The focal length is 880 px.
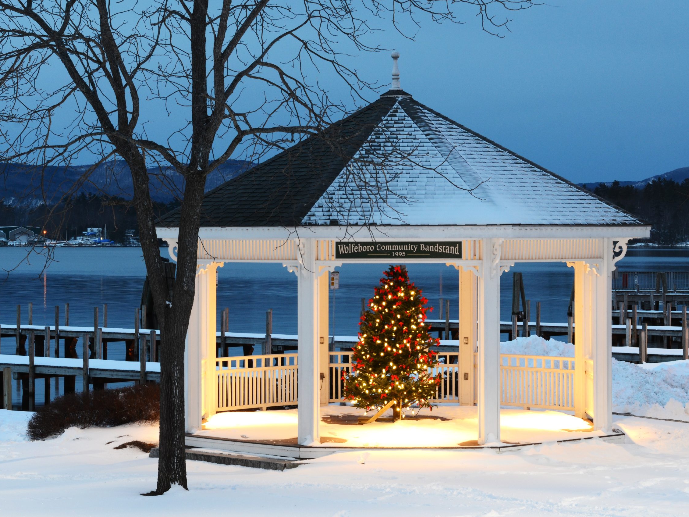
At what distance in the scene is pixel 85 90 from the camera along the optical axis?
9.31 metres

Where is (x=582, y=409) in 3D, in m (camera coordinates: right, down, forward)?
(3.55, 2.25, 13.24)

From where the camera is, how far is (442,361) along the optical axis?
85.1 ft

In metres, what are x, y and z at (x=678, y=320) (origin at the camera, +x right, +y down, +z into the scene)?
(15.36, 2.85, 40.86)

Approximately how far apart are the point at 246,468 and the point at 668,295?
36.8 m

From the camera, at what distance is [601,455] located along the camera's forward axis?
10972mm

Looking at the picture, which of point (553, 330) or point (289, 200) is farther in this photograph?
point (553, 330)

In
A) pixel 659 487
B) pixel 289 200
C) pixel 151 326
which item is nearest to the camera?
pixel 659 487

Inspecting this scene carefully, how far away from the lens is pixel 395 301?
12800mm

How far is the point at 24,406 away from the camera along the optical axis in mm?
26129

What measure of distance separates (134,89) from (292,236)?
2.89m

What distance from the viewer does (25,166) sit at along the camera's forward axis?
8990mm

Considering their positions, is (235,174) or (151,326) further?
(151,326)

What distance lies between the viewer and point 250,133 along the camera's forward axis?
9371 millimetres

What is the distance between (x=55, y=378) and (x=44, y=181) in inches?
867

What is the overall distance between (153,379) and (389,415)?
994 centimetres

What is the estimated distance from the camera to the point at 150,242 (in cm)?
946

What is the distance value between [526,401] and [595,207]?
3.35 meters

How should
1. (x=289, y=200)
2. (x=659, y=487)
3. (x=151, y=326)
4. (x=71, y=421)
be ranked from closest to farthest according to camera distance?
1. (x=659, y=487)
2. (x=289, y=200)
3. (x=71, y=421)
4. (x=151, y=326)

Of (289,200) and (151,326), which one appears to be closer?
(289,200)

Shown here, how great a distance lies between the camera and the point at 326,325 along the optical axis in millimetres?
14099

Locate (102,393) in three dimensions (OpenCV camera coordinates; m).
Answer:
(-4.56, 2.55, 16.58)

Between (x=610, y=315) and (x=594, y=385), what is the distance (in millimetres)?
1073
